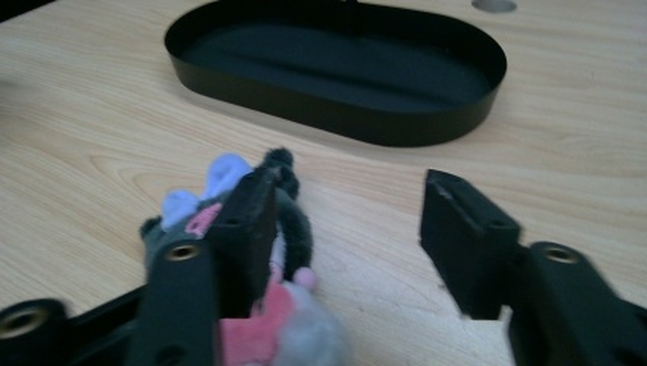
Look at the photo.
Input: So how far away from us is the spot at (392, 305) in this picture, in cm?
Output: 15.6 centimeters
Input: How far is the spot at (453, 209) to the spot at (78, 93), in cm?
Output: 34.3 centimeters
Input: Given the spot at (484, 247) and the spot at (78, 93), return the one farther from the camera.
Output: The spot at (78, 93)
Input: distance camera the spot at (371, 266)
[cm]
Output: 17.0 centimeters
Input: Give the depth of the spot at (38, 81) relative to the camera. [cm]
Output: 31.4 centimeters
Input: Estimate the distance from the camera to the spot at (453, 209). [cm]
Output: 8.1 centimeters
